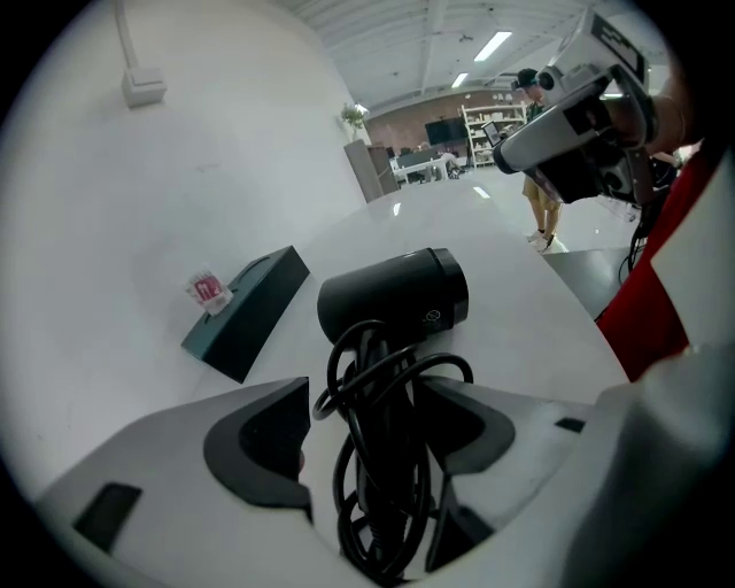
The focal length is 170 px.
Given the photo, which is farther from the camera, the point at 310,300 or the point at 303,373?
the point at 310,300

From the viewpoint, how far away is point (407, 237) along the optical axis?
0.316 m

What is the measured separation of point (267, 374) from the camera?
19.4 centimetres

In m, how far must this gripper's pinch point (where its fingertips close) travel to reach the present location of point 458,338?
0.084

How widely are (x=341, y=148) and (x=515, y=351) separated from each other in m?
1.275

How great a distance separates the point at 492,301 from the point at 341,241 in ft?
1.165

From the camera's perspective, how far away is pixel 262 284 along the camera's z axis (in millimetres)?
248

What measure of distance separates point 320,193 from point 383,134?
17.451 feet

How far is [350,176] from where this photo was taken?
979 millimetres

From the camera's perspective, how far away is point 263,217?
41.0 cm

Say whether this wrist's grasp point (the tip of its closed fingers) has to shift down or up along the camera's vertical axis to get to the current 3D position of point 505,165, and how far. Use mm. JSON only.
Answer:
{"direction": "up", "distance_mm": 148}

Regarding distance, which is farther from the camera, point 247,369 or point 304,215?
point 304,215

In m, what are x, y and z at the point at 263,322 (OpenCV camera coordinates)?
(-0.159, 0.044, 0.242)

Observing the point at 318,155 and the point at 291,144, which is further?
the point at 318,155

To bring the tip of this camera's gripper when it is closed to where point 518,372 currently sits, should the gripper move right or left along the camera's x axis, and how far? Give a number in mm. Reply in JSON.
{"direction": "right", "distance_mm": 110}

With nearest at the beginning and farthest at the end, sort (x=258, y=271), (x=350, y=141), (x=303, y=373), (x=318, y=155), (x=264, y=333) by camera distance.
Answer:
(x=303, y=373)
(x=264, y=333)
(x=258, y=271)
(x=318, y=155)
(x=350, y=141)

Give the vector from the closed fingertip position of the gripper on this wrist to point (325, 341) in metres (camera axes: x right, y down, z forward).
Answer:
(-0.059, 0.005, 0.094)

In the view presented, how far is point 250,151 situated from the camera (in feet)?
1.168

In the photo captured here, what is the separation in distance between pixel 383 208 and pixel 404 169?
3.973 meters

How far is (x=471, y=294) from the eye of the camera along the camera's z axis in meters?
0.173

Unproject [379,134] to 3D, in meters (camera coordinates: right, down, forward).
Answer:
(0.353, -4.573, 3.959)

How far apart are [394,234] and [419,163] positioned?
4341 millimetres

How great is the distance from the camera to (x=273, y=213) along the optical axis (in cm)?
44.4

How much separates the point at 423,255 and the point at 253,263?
37.1 cm

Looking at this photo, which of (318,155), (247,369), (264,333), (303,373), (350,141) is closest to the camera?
(303,373)

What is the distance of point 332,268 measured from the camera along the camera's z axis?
33.0 cm

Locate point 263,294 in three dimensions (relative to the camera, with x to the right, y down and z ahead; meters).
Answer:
(-0.162, 0.002, 0.248)
